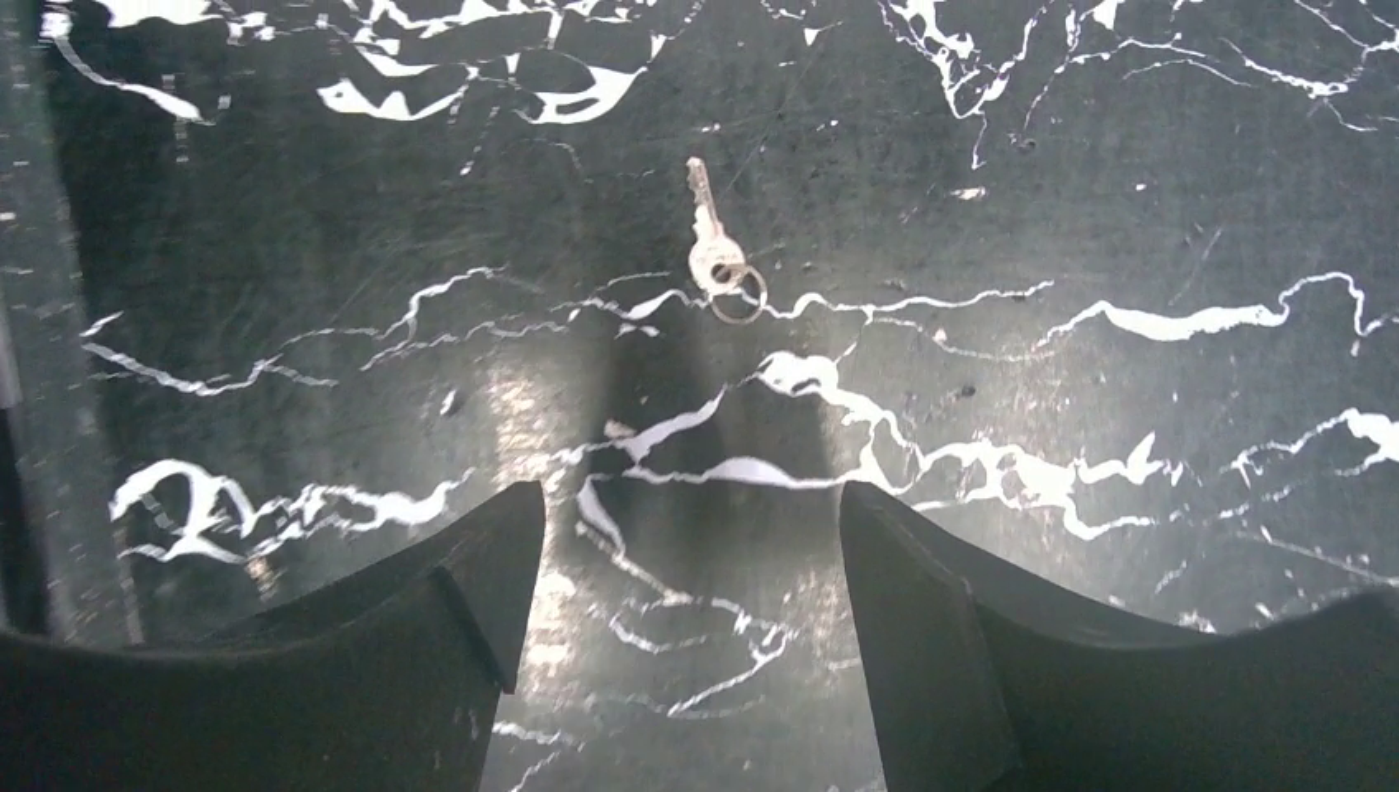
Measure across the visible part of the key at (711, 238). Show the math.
Physical span: about 3.6 cm
Edge pixels: (691, 157), (725, 293)
Span in pixels = sqrt((725 - 691)^2 + (293 - 157)^2) = 140 px
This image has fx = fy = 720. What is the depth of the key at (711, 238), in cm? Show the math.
Distance = focal length * physical span / span in pixels = 720 * 3.6 / 140 = 18.5 cm
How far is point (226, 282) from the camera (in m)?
0.18
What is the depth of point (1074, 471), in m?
0.19
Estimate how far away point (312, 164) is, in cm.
18.1
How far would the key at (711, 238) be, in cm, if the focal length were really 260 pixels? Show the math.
Distance = focal length * physical span / span in pixels = 260 * 3.6 / 140 = 6.7 cm
